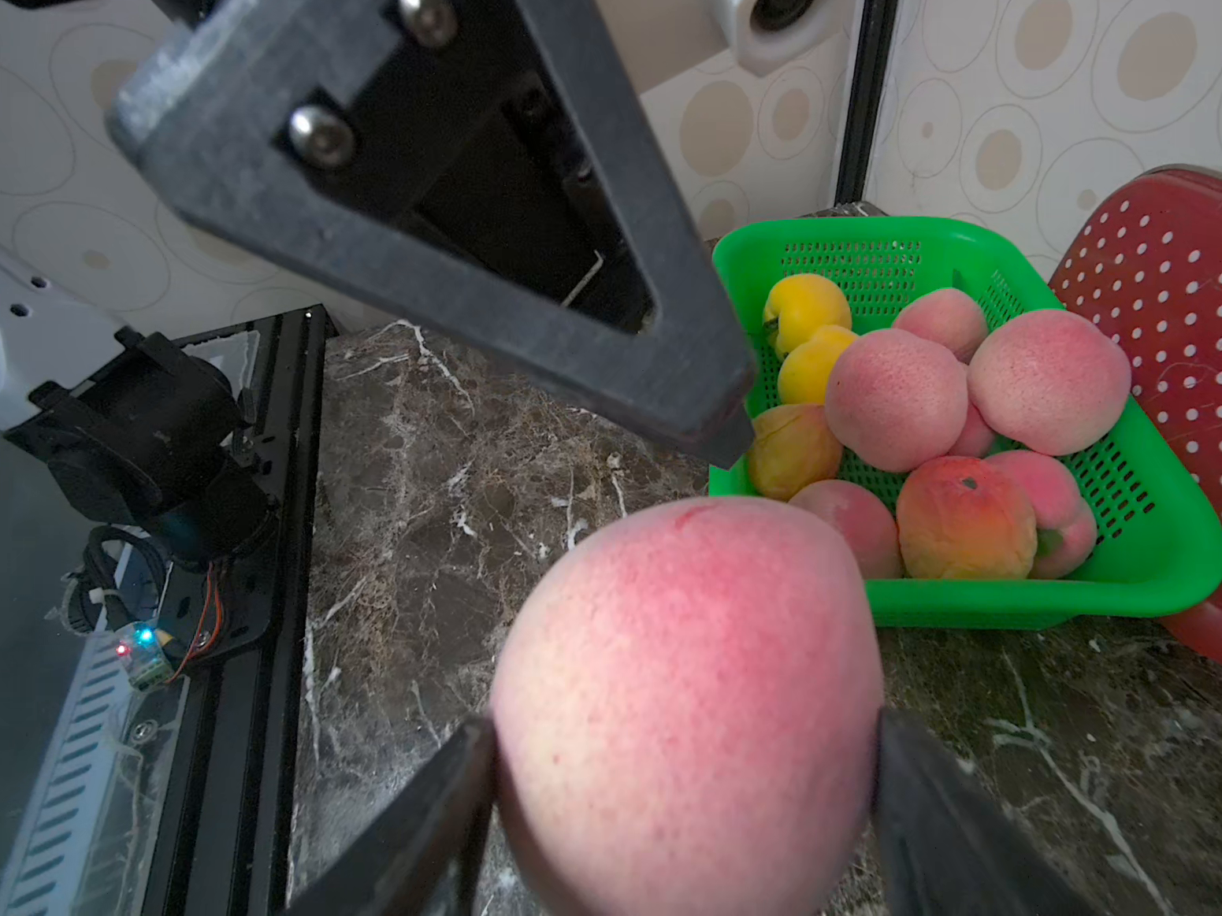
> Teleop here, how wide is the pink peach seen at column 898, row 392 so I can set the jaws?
79 millimetres
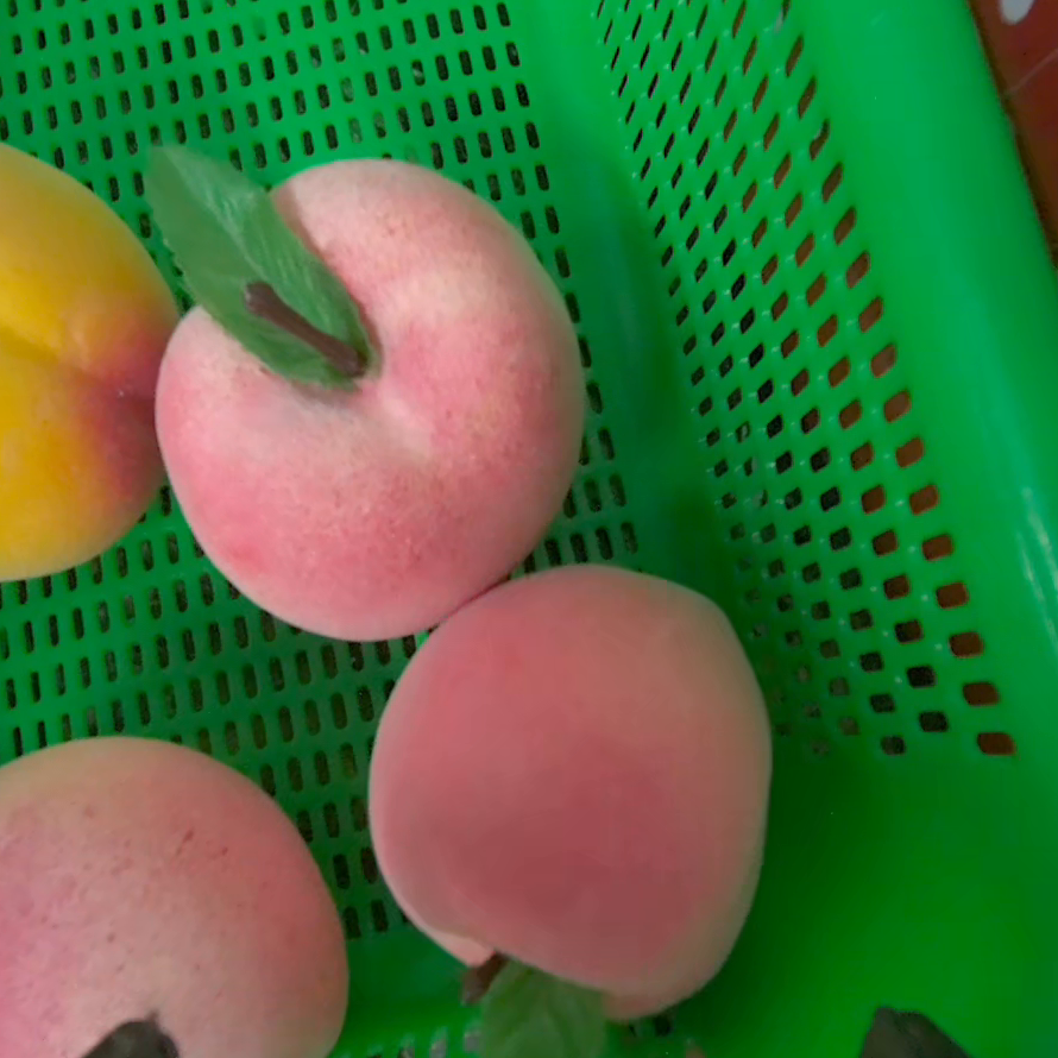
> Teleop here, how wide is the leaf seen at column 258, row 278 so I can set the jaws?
19 millimetres
